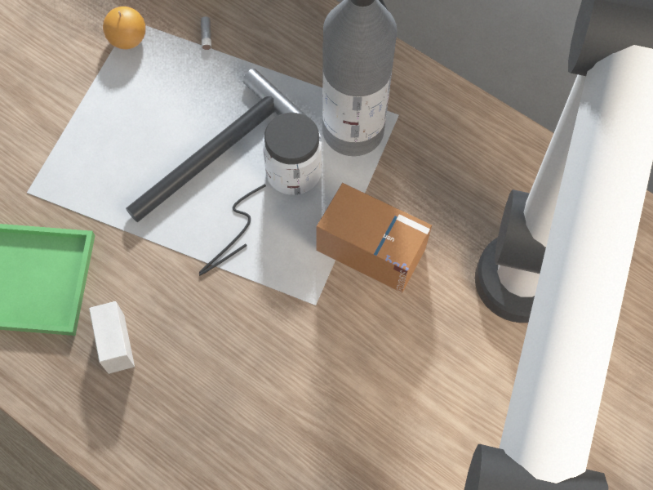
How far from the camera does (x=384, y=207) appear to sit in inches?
45.96

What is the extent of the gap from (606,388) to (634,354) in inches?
2.37

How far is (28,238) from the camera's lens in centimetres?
123.2

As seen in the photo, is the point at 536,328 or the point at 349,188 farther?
the point at 349,188

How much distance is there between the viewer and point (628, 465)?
112.3 centimetres

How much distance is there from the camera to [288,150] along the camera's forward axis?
1174mm

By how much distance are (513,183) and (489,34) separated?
0.39 m

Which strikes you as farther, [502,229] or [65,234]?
[65,234]

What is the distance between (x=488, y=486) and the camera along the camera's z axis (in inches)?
27.04

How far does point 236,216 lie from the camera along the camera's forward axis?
1249 mm

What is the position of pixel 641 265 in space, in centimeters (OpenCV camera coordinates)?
(42.2, 2.8, 122.7)

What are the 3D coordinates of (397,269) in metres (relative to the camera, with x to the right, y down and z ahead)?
(0.088, 0.031, 1.147)

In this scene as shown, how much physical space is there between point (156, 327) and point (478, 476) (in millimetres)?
599

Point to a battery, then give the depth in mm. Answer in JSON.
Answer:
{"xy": [206, 33], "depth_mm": 1349}

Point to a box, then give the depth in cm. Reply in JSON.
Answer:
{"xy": [111, 337], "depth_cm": 112.5}

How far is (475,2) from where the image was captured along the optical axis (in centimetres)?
150.6

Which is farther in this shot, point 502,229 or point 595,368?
point 502,229

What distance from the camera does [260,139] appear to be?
1296mm

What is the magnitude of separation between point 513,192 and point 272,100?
1.310 feet
